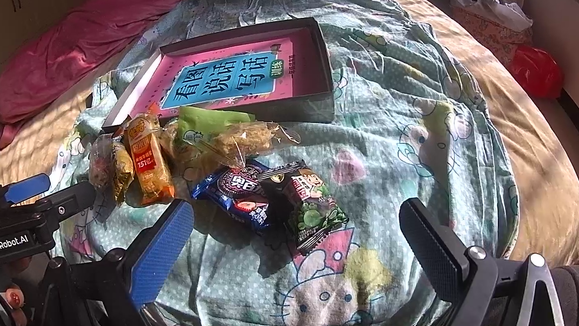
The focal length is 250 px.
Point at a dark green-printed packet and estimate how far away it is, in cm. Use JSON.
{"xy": [299, 196], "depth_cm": 17.9}
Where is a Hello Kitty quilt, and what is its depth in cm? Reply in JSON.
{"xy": [412, 129], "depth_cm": 24.7}
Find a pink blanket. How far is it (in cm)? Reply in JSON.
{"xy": [126, 4], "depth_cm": 62.5}
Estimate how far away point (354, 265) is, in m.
0.163
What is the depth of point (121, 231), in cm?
19.3
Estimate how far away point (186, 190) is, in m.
0.223
